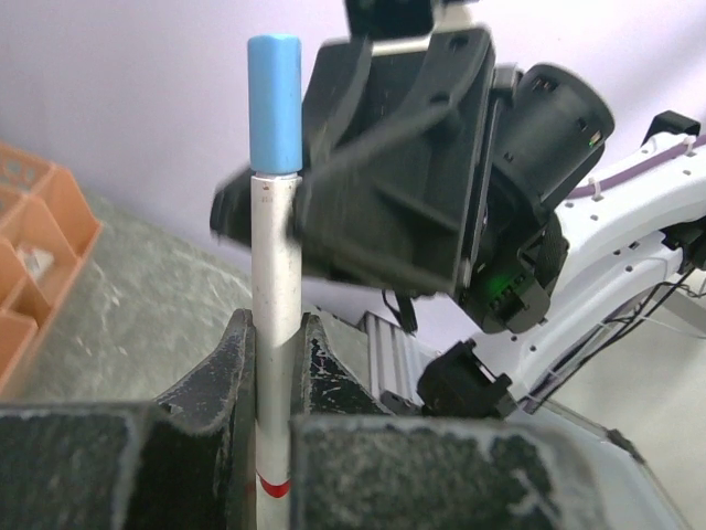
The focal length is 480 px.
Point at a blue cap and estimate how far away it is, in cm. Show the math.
Position in the image: (275, 99)
Edges: (273, 34), (276, 174)
Size in pixels = sqrt((276 - 273)^2 + (174 - 34)^2) = 140 px
Actual size ≈ 2.9 cm
Distance from the camera = focal length * actual size / size in pixels = 480 * 2.9 / 140 = 9.9 cm
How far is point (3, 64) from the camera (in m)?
0.676
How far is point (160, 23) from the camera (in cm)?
63.3
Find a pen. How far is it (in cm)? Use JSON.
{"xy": [275, 276], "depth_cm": 11.7}
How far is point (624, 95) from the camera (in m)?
0.612
